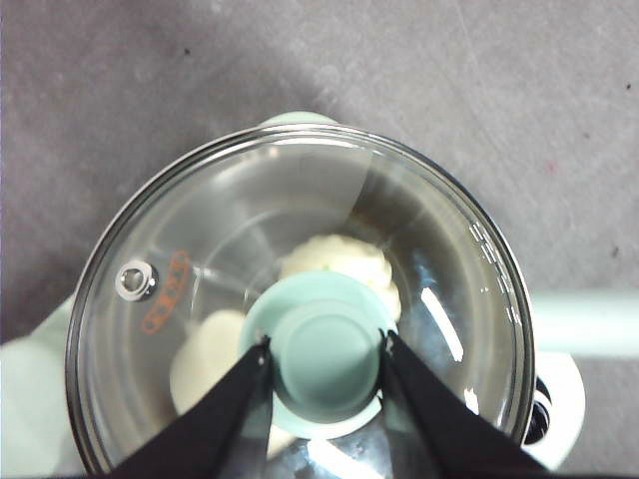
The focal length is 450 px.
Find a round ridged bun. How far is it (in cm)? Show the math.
Location: (344, 260)
Endpoints: (294, 248), (397, 287)
Apparent size = √((397 - 294)² + (287 - 248)²) = 110 px
Physical size ≈ 4.6 cm
Distance from the camera = focal length · physical size / apparent size = 450 · 4.6 / 110 = 18.8 cm
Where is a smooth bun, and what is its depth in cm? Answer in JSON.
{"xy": [204, 354], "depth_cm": 18.1}
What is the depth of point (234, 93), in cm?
31.9
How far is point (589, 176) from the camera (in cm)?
33.5
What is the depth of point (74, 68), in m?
0.311
